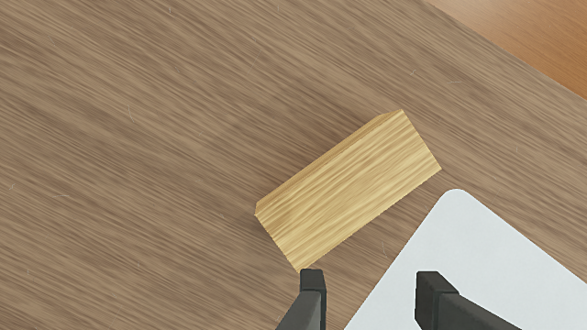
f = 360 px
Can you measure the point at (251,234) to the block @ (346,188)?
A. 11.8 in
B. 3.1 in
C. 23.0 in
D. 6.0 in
B
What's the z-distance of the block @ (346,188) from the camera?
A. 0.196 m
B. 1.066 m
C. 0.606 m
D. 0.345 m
A
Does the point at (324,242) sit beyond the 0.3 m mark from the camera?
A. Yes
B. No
B
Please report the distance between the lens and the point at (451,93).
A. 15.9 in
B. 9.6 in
B
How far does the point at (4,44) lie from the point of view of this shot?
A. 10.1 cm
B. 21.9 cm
B
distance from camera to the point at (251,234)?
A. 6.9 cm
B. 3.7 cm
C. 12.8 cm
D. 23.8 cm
D
